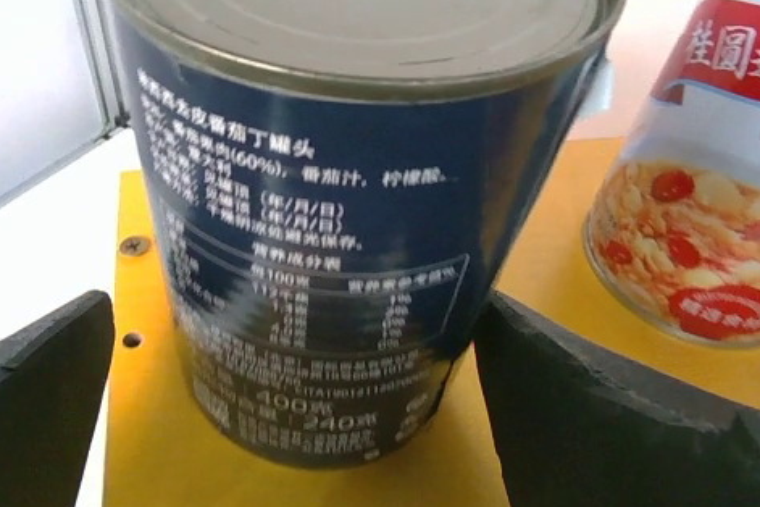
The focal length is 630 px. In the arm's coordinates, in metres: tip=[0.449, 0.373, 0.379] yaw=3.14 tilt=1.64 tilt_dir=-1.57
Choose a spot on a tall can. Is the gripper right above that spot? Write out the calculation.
Tall can: pixel (365, 33)
Spot straight below the gripper: (292, 301)
Offset right in the picture ≈ 0.006 m
Offset up in the picture ≈ -0.022 m (measured in the arm's xy plane; from this camera angle, the point appears above the landing spot)
Picture right, in the arm's axes = (cos(yaw), sin(yaw)) = (cos(3.14), sin(3.14)) = (-1.000, 0.002)
Picture up, in the arm's axes = (-sin(yaw), cos(yaw)) = (-0.002, -1.000)
Move = offset right * picture right + offset up * picture up = 0.006 * (-1.000, 0.002) + (-0.022) * (-0.002, -1.000) = (-0.006, 0.022) m
Goal = tip + move = (0.449, 0.373) + (-0.006, 0.022) = (0.443, 0.395) m
Length of the move = sqrt((-0.006)^2 + 0.022^2) = 0.023 m
Lined up (within 0.02 m)? 0.023 >= 0.02, so no
